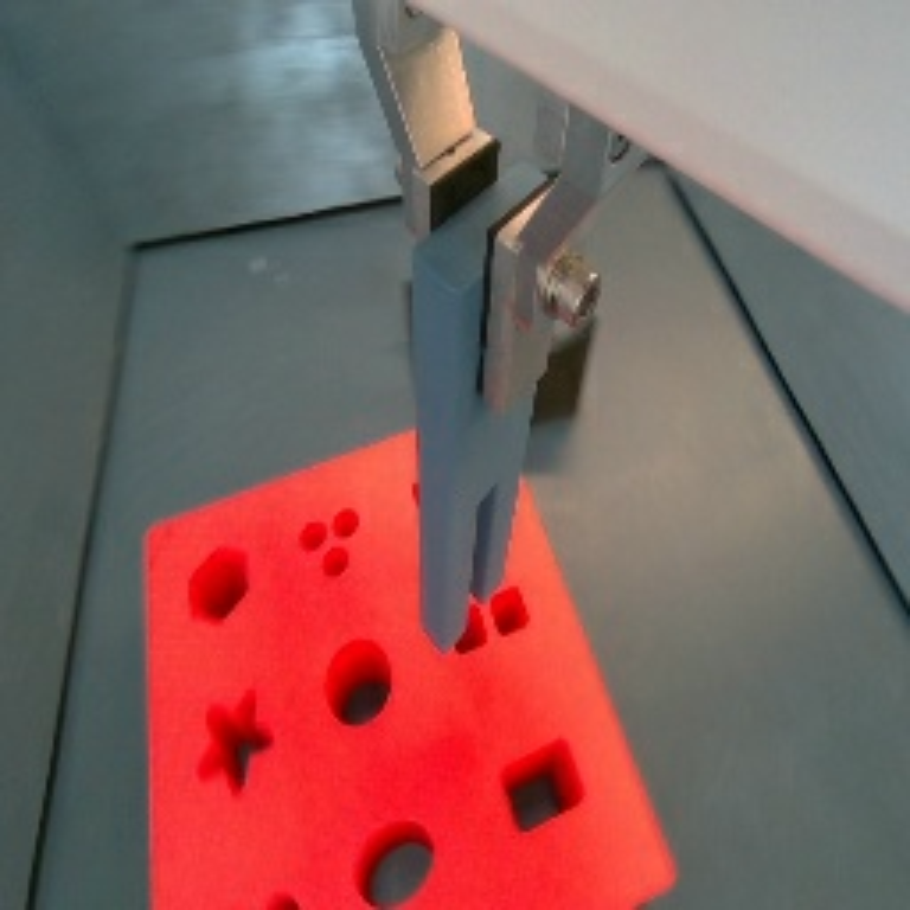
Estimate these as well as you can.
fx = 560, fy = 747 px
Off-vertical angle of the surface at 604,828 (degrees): 90
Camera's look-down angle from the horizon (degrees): 54
